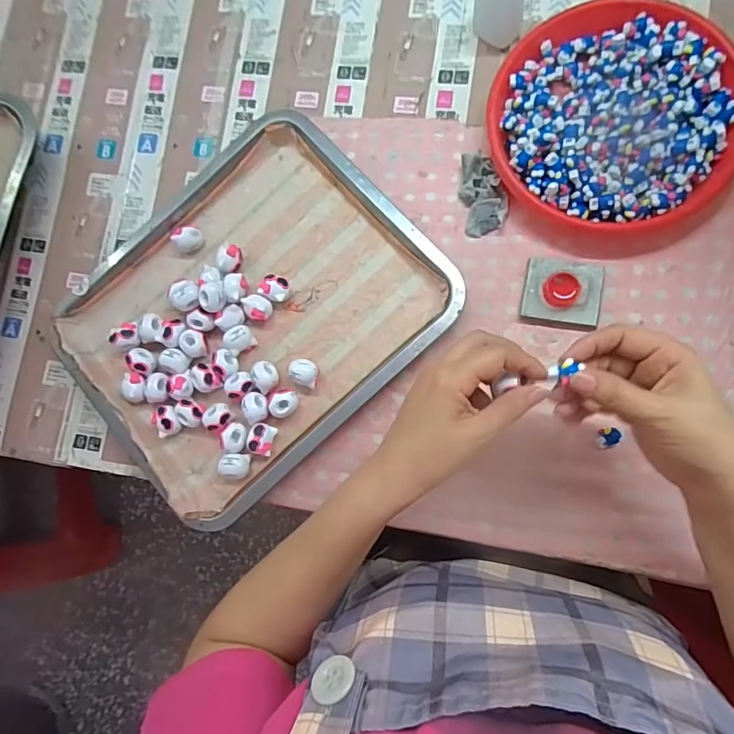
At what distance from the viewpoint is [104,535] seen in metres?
1.117

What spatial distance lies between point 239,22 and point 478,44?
8.99 inches

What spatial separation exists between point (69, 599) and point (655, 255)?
1375 millimetres

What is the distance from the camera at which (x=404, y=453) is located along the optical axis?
0.985 feet

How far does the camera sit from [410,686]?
0.232 m

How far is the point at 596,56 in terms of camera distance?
412 millimetres

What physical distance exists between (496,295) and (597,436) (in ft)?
0.463

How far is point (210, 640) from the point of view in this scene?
0.338 meters

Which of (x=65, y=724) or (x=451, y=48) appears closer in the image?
(x=451, y=48)

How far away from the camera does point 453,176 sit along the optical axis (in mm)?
430

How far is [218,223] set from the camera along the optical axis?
458 mm

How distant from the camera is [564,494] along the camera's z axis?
1.243 ft

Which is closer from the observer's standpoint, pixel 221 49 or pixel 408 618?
pixel 408 618

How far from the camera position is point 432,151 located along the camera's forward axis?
438 millimetres

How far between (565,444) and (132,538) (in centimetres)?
112.9

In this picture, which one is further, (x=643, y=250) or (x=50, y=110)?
(x=50, y=110)

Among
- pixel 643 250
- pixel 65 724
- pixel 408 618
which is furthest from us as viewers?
pixel 65 724

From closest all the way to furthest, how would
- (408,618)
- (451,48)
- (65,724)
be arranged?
(408,618) < (451,48) < (65,724)

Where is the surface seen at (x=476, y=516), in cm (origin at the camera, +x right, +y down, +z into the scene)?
(8.9, 12.1, 38.4)

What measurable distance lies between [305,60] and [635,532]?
0.506 meters

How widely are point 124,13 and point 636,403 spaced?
0.577m

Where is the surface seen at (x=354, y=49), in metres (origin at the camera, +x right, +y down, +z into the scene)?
(-0.011, -0.294, 0.461)

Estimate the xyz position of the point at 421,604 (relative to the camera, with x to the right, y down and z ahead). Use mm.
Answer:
(33, 140, 278)
